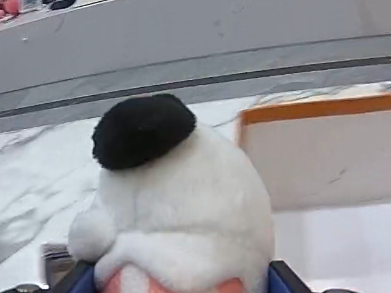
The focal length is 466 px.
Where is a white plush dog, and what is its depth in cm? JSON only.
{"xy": [180, 213], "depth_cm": 11.5}
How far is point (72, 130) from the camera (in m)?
0.68
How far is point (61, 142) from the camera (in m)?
0.65
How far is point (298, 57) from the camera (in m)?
1.62
